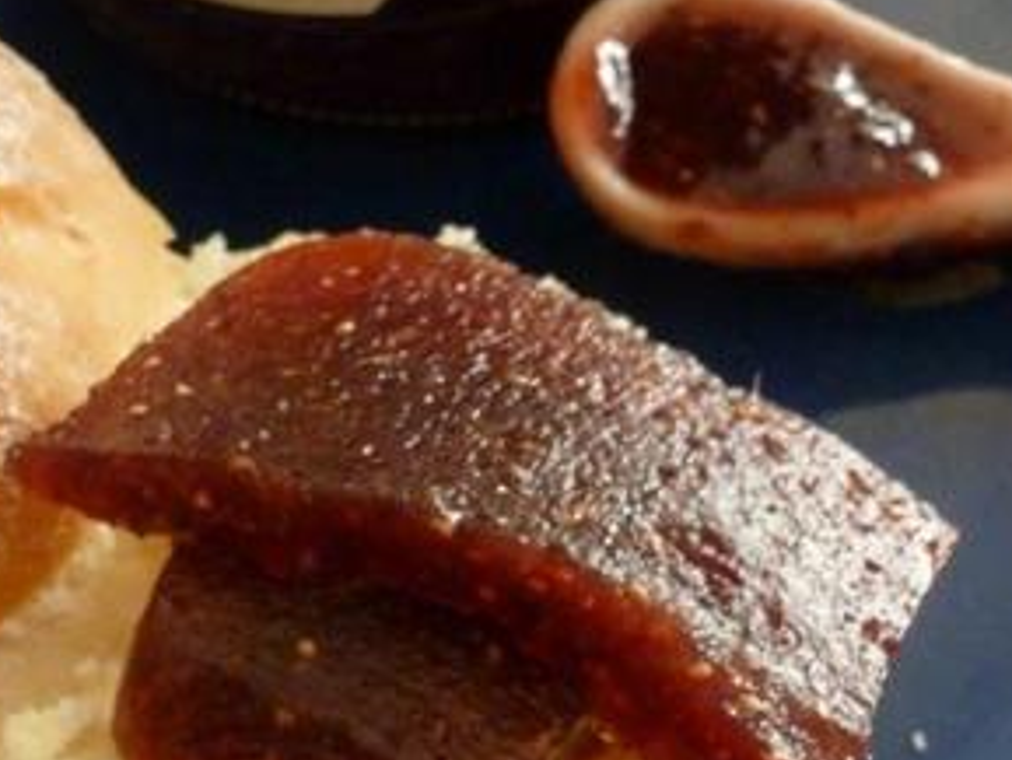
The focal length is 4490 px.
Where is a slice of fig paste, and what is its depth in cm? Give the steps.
Position in the image: (527, 502)
Opposite edges: (141, 348), (891, 649)
Apparent size = √((891 - 141)² + (649 - 348)²) = 808 px
True size ≈ 5.6 cm
Depth = focal length × true size / apparent size = 4490 × 5.6 / 808 = 31.1 cm
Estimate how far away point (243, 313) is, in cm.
32.1
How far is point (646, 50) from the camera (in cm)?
38.5
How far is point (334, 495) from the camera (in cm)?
30.4
